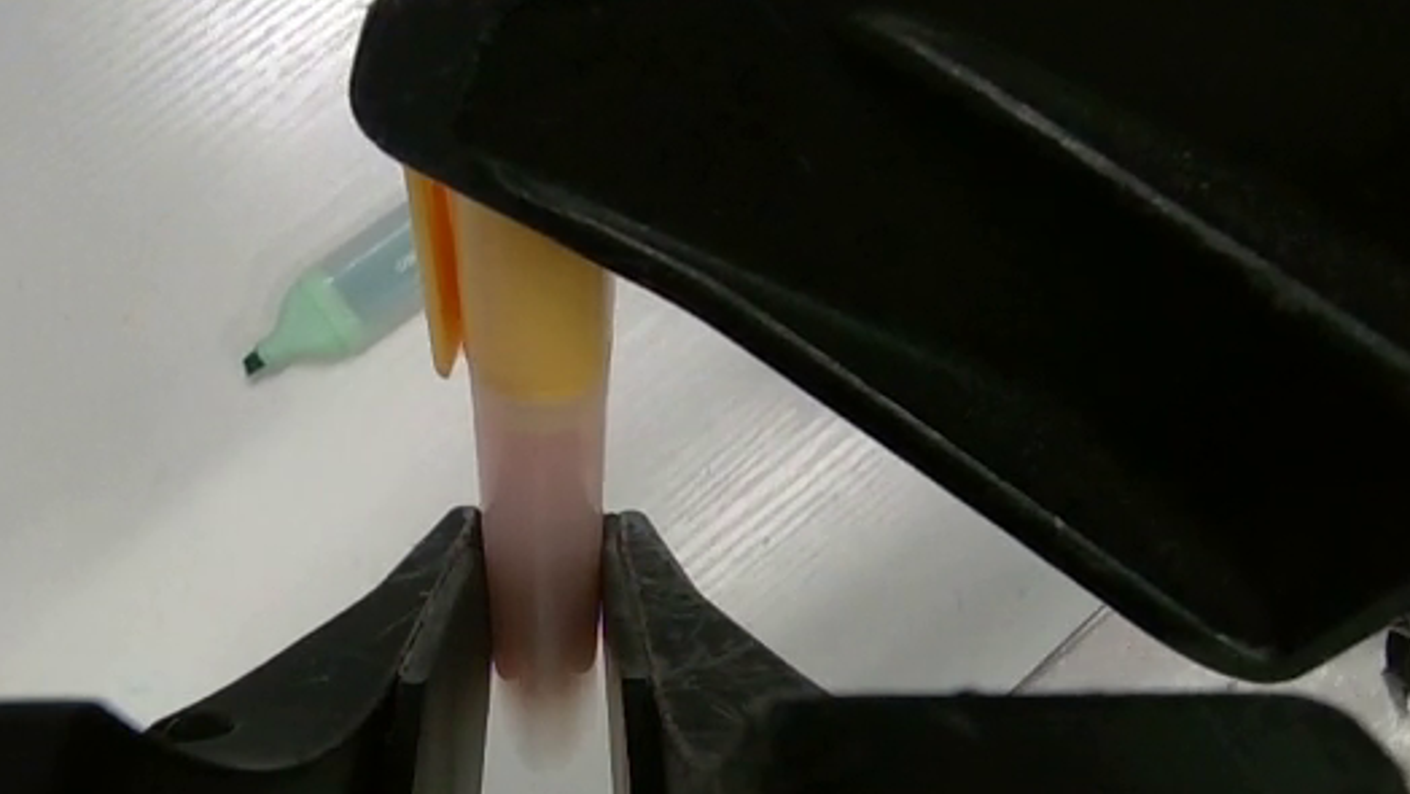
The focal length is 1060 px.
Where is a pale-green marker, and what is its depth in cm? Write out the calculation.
Position in the image: (332, 321)
Edges: (310, 266), (370, 349)
Apparent size = sqrt((370 - 310)^2 + (349 - 266)^2) = 102 px
Real size: about 2.7 cm
Distance from the camera = focal length * real size / apparent size = 1060 * 2.7 / 102 = 28.1 cm
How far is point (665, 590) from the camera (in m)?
0.107
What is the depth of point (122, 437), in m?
0.274
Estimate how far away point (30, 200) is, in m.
0.265
